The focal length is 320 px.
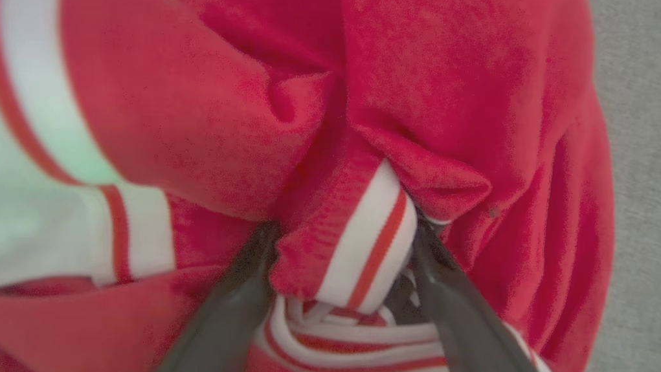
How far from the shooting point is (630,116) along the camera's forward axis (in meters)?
0.109

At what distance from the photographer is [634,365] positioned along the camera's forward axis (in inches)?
4.36

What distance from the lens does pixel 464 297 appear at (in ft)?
0.231

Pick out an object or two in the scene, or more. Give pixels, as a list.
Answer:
- garment [454, 48]

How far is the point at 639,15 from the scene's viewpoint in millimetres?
110

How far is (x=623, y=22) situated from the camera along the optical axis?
10.9cm

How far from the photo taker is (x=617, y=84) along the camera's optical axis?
0.357 feet

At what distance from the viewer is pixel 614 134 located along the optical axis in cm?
10.9

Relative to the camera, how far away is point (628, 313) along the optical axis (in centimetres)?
11.0

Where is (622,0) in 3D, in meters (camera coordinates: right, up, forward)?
(0.114, 0.073, 0.110)

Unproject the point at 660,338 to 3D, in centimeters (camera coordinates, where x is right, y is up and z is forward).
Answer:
(12.7, -5.9, 11.1)
